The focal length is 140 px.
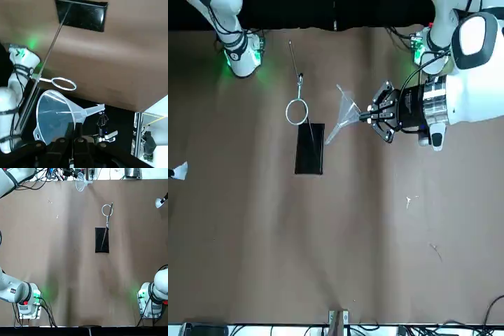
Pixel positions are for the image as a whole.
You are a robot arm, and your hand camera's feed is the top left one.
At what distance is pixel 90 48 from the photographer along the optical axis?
0.740 meters

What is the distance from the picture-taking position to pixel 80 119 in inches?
7.06

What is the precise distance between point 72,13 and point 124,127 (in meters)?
1.213

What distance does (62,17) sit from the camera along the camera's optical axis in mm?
593

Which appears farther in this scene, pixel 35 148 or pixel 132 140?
pixel 132 140

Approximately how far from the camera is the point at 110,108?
1.472 metres

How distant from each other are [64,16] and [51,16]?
6.7 cm

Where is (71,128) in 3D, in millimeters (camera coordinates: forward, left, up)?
(135, 12, -45)

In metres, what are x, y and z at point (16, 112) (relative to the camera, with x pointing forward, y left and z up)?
(0.794, 0.401, -0.169)

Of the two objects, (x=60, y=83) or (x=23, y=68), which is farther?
(x=60, y=83)

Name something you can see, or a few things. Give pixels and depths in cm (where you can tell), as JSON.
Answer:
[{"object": "ring", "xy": [64, 84]}, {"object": "funnel", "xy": [54, 115], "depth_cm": 22.3}]

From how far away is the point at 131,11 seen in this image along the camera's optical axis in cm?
50.0

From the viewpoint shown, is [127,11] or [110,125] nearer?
[127,11]

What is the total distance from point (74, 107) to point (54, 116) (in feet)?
0.191

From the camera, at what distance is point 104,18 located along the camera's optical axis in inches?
21.63

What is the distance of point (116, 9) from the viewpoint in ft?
1.665

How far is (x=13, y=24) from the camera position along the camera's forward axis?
72.5 cm

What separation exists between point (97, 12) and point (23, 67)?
59.6 centimetres
